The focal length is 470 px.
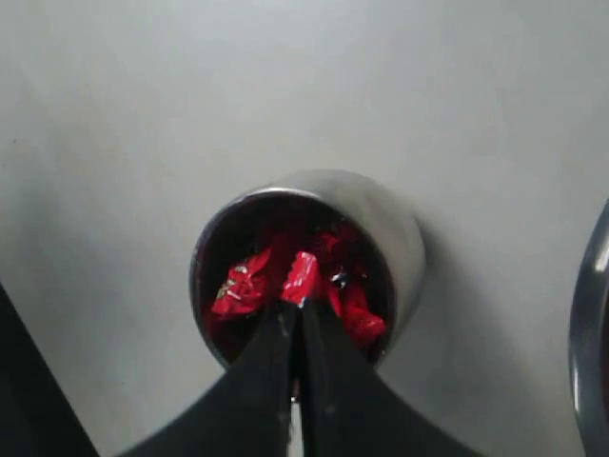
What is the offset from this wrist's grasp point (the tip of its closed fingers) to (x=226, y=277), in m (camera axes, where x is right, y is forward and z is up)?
(-0.026, 0.041, 0.008)

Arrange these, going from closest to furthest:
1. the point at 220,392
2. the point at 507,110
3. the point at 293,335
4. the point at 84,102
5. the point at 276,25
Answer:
the point at 220,392, the point at 293,335, the point at 507,110, the point at 276,25, the point at 84,102

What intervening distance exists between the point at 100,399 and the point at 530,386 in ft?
0.758

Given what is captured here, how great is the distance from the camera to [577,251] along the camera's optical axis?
182 mm

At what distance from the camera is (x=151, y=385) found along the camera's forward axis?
26.3cm

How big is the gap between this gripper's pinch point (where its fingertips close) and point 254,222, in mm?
53

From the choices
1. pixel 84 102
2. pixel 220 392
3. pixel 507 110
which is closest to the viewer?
pixel 220 392

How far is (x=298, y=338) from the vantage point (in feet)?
0.334

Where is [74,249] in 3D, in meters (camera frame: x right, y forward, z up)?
(-0.132, 0.272, -0.024)

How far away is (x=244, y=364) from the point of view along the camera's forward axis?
8.4 centimetres

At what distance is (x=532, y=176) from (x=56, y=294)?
26.3 centimetres

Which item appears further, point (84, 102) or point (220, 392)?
point (84, 102)

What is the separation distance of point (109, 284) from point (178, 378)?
65 millimetres

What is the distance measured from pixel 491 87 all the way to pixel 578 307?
0.291 ft

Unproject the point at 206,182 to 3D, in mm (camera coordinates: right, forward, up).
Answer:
(-49, 237, 13)

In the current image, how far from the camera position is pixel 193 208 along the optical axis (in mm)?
241

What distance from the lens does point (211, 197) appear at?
23.7 centimetres

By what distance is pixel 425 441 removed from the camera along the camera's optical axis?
6.2 centimetres

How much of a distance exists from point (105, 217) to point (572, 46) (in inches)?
9.31

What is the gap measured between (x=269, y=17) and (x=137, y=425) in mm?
231

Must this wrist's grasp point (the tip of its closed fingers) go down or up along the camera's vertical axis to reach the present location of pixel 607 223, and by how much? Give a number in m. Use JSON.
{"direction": "up", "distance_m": 0.027}

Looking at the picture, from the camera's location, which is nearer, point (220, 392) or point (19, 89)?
point (220, 392)

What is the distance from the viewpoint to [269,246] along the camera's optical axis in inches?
6.42

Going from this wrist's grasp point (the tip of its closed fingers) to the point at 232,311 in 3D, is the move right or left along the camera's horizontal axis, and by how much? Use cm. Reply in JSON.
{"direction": "left", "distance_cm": 2.3}

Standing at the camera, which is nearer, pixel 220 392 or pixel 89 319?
pixel 220 392

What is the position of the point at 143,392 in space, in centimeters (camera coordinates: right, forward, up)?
(-9.0, 26.5, -10.4)

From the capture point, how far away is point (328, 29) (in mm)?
208
